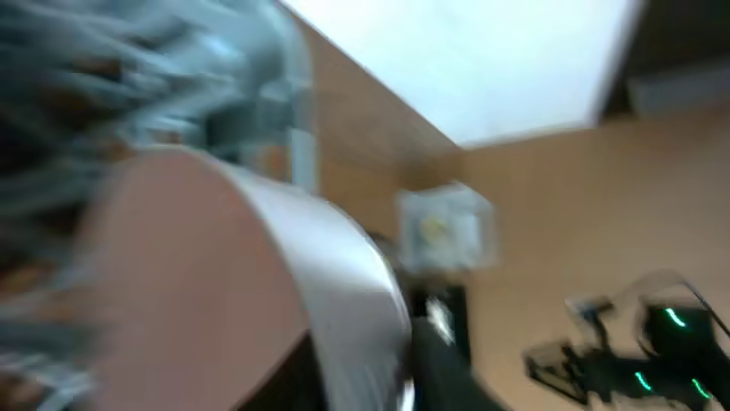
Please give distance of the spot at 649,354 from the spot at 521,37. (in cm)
Roughly 45.4 centimeters in a straight line.
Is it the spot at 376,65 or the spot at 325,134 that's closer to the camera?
Going with the spot at 325,134.
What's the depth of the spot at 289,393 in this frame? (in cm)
That's 6.0 centimeters.
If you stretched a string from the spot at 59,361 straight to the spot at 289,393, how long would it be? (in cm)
Close to 17.5 centimeters.
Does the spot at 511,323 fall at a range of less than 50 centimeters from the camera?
no
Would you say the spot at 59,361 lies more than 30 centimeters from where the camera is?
no
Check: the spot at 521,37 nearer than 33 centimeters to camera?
no
